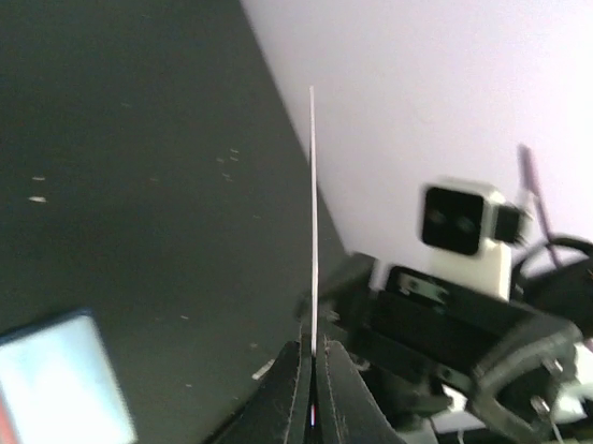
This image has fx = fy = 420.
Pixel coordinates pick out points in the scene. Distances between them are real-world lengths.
how far between the spot at pixel <373, 315> and the spot at pixel <132, 404>
Tell me briefly.
Answer: Somewhere around 0.198 metres.
Pick the nearer of the spot at pixel <124, 283> and the spot at pixel <265, 88>. Tell me briefly.
Answer: Closer: the spot at pixel <124, 283>
Quick one: depth of the spot at pixel <373, 315>? Tell me briefly.
Answer: 0.264 metres.
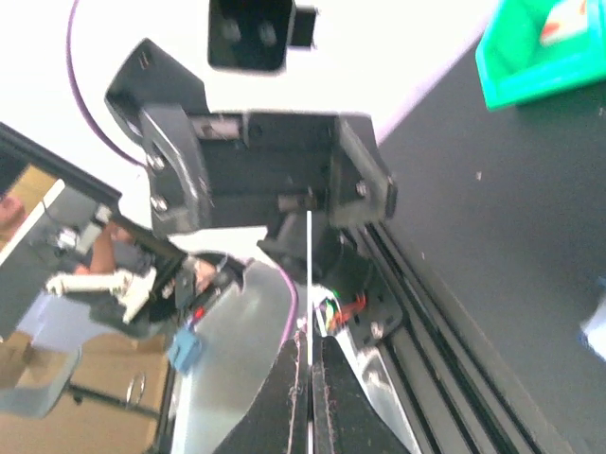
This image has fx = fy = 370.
how far between the spot at pixel <115, 195> and the spot at pixel <405, 128>
Tell me briefly.
Answer: Somewhere around 0.538 metres.
Pick the nearer of the spot at pixel <478, 79> and the spot at pixel <466, 334>. Tell me briefly.
Answer: Closer: the spot at pixel <466, 334>
Quick one: depth of the spot at pixel <115, 195>? Tell me briefly.
Answer: 0.693 metres.
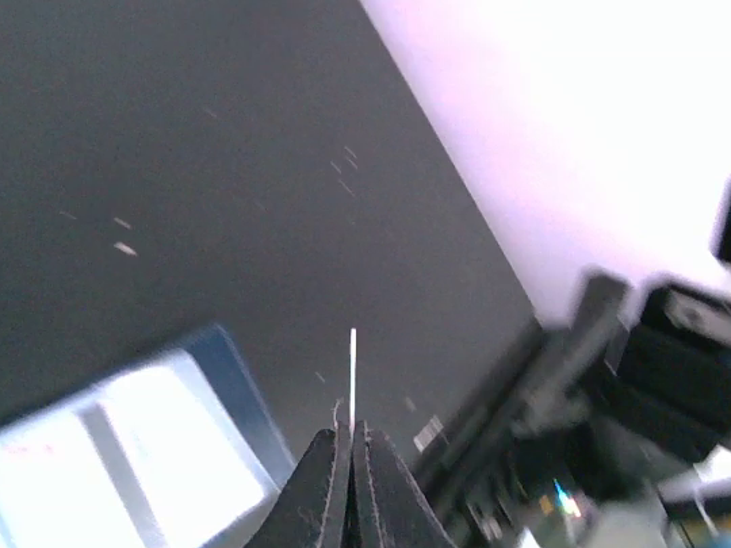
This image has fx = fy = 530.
how far between the spot at pixel <42, 455> and the spot at pixel <238, 173>
Tell me briefly.
Answer: Somewhere around 0.243 metres.
Pick the nearer of the spot at pixel <224, 399> and the spot at pixel <42, 455>. Tell me briefly.
Answer: Closer: the spot at pixel <42, 455>
Quick one: depth of the spot at pixel <238, 173>? Tell me briefly.
Answer: 0.406 metres.
